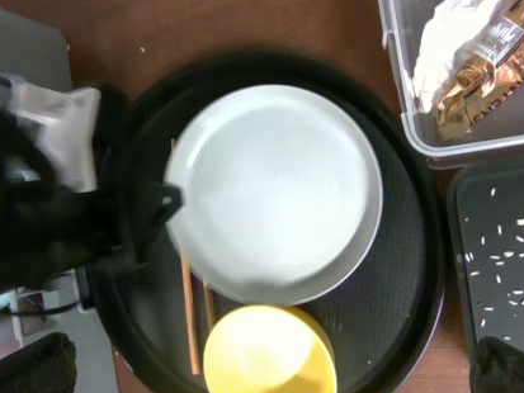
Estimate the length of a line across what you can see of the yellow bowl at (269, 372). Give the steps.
Actual size ≈ 11.4 cm
Edge pixels: (204, 370), (334, 370)
Size in the image = 334 - 204 = 130 px
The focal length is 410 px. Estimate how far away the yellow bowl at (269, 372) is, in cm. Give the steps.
Distance = focal length · actual size / size in the image = 410 · 11.4 / 130 = 36.0 cm
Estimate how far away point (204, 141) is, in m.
0.40
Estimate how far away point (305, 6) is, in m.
0.37
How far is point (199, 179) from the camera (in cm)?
40.9
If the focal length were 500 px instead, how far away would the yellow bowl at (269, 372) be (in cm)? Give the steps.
Distance = focal length · actual size / size in the image = 500 · 11.4 / 130 = 43.8 cm
